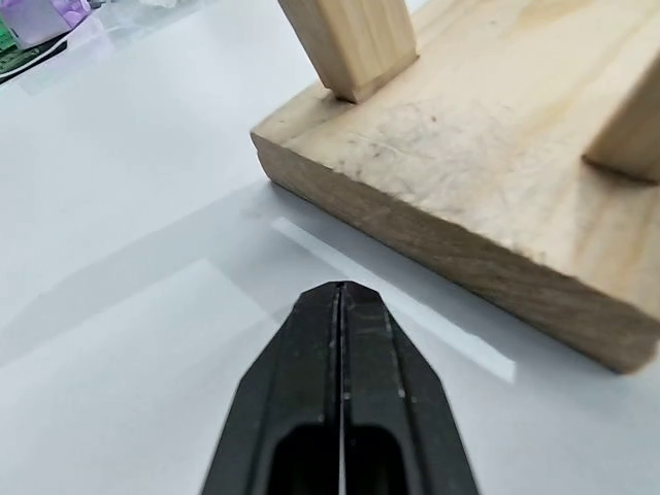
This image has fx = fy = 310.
Operator: Please report how much more distance separates the camera from pixel column 239, row 212 than from pixel column 328, row 272.
[A] 18 mm
[B] 29 mm
Robot: B
Operator: How far is pixel column 305, row 239 from me, looking through this camera?
[A] 64 mm
[B] 33 mm
[C] 125 mm
Robot: C
Operator: From the camera, how far is pixel column 354, row 167?
[A] 58 mm
[B] 218 mm
[C] 112 mm
[D] 30 mm
Robot: C
Operator: the depth at pixel column 364, row 243?
[A] 124 mm
[B] 70 mm
Robot: A
Operator: Depth estimate for pixel column 428, row 290, please.
[A] 30 mm
[B] 107 mm
[C] 16 mm
[D] 57 mm
Robot: B
Operator: So how far away from us is pixel column 369, row 226 in this picture?
[A] 218 mm
[B] 122 mm
Robot: B
